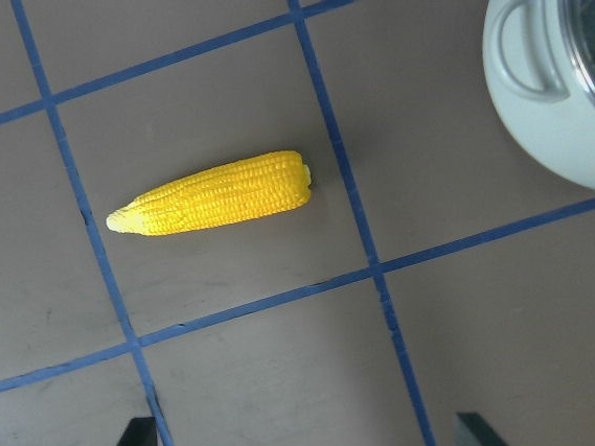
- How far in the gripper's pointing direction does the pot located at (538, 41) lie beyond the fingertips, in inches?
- About 6.8 in.
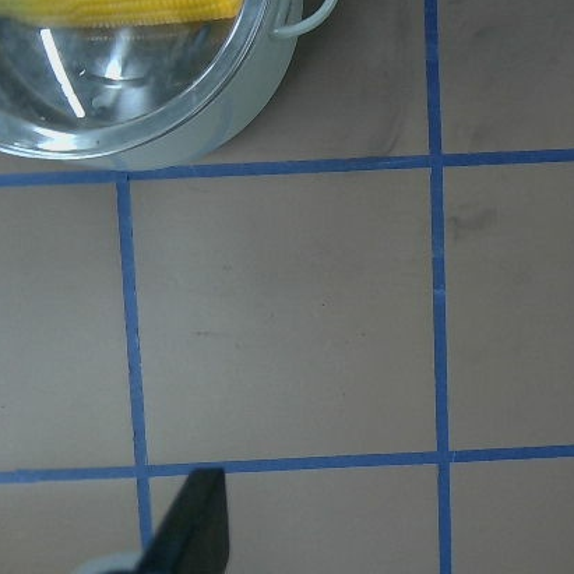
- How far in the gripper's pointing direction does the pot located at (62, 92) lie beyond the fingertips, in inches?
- About 10.9 in.
